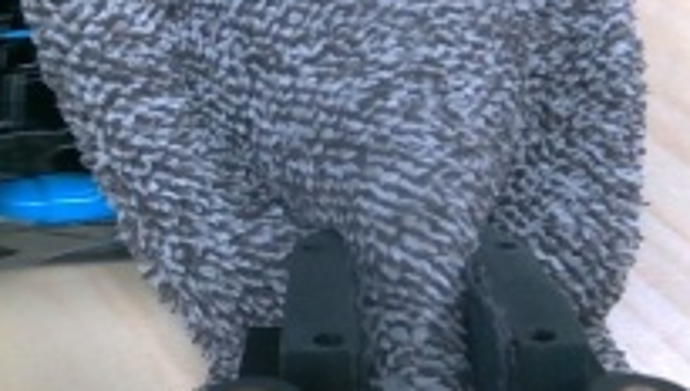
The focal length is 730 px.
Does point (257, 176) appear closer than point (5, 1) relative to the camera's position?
Yes

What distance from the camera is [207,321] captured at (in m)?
0.095

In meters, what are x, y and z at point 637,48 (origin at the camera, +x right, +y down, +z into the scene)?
(0.046, -0.023, 0.117)

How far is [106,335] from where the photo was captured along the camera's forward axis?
144mm

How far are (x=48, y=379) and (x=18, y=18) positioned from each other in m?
0.069

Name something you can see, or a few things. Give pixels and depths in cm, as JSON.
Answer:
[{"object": "grey fluffy cloth", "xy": [334, 96], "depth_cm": 10.1}]

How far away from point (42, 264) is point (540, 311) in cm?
10.8

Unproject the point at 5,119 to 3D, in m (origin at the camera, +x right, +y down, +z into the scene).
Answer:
(-0.059, -0.013, 0.126)

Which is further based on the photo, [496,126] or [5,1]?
[5,1]

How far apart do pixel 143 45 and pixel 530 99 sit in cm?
5.8

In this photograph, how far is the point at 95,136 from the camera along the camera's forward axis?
0.320 ft

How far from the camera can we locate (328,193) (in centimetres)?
9.8

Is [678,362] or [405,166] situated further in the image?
[678,362]

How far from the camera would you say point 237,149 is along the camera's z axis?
0.338 feet

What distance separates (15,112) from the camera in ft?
0.415

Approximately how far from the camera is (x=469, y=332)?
3.54 inches

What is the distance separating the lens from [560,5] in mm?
120
